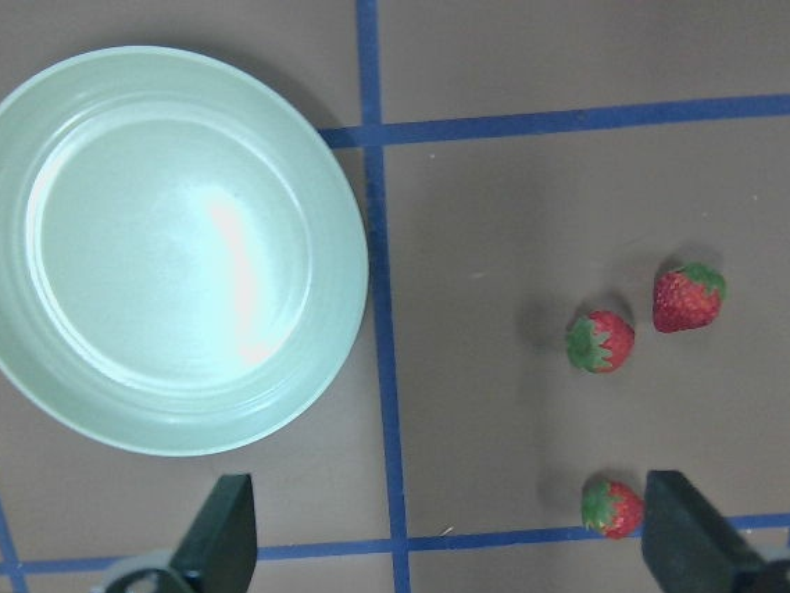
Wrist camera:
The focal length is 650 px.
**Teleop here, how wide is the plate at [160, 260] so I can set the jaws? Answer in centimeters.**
roughly 19.4 cm

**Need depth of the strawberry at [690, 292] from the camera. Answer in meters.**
Somewhere near 0.309 m.

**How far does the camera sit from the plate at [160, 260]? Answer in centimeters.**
32.5 cm, roughly.

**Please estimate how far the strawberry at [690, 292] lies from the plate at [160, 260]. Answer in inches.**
Roughly 10.2 in.

